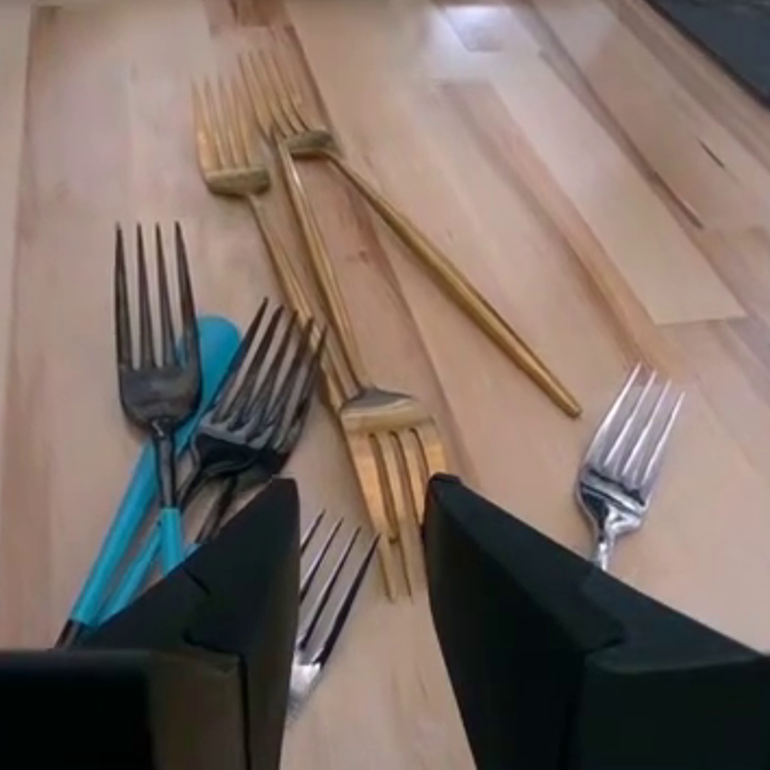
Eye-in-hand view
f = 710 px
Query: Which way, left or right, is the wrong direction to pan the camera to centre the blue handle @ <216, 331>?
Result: Right
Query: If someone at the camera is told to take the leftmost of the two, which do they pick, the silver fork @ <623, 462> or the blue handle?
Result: The blue handle
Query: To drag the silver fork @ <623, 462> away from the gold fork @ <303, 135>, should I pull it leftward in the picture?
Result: No
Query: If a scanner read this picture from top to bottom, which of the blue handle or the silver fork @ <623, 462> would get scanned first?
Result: The blue handle
